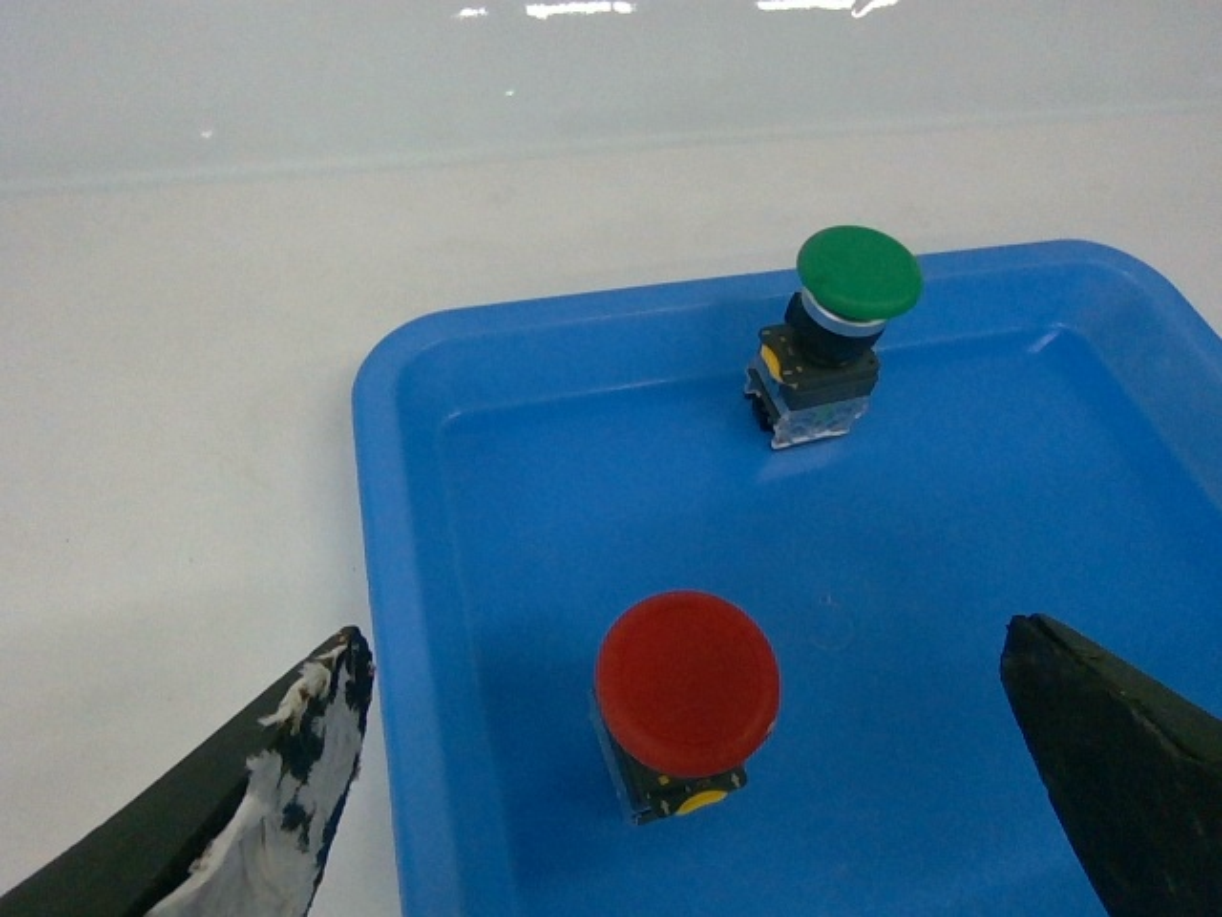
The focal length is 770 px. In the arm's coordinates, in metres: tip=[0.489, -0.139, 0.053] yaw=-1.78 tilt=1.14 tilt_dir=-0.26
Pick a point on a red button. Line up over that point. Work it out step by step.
Red button: pixel (688, 681)
Spot straight below the gripper: (648, 767)
Error right in the picture ~ 0.008 m
Error up in the picture ~ 0.017 m
Picture right, in the arm's axes = (cos(yaw), sin(yaw)) = (cos(-1.78), sin(-1.78)) = (-0.208, -0.978)
Picture up, in the arm's axes = (-sin(yaw), cos(yaw)) = (0.978, -0.208)
Move = error right * picture right + error up * picture up = 0.008 * (-0.208, -0.978) + 0.017 * (0.978, -0.208) = (0.015, -0.011) m
New position = tip + move = (0.489, -0.139) + (0.015, -0.011) = (0.504, -0.150) m
Length of the move = sqrt(0.015**2 + (-0.011)**2) = 0.019 m
Already lined up (within 0.02 m)? 0.019 < 0.02, so yes
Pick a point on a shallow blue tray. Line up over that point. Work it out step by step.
Shallow blue tray: pixel (478, 574)
Spot straight below the gripper: (648, 767)
Error right in the picture ~ -0.045 m
Error up in the picture ~ 0.077 m
Picture right, in the arm's axes = (cos(yaw), sin(yaw)) = (cos(-1.78), sin(-1.78)) = (-0.208, -0.978)
Picture up, in the arm's axes = (-sin(yaw), cos(yaw)) = (0.978, -0.208)
Move = error right * picture right + error up * picture up = -0.045 * (-0.208, -0.978) + 0.077 * (0.978, -0.208) = (0.085, 0.028) m
New position = tip + move = (0.489, -0.139) + (0.085, 0.028) = (0.574, -0.111) m
Length of the move = sqrt(0.085**2 + 0.028**2) = 0.089 m
Already lined up (within 0.02 m)? 0.089 >= 0.02, so no
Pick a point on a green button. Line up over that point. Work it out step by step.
Green button: pixel (854, 277)
Spot straight below the gripper: (648, 767)
Error right in the picture ~ 0.064 m
Error up in the picture ~ 0.139 m
Picture right, in the arm's axes = (cos(yaw), sin(yaw)) = (cos(-1.78), sin(-1.78)) = (-0.208, -0.978)
Picture up, in the arm's axes = (-sin(yaw), cos(yaw)) = (0.978, -0.208)
Move = error right * picture right + error up * picture up = 0.064 * (-0.208, -0.978) + 0.139 * (0.978, -0.208) = (0.123, -0.092) m
New position = tip + move = (0.489, -0.139) + (0.123, -0.092) = (0.612, -0.231) m
Length of the move = sqrt(0.123**2 + (-0.092)**2) = 0.154 m
Already lined up (within 0.02 m)? 0.154 >= 0.02, so no
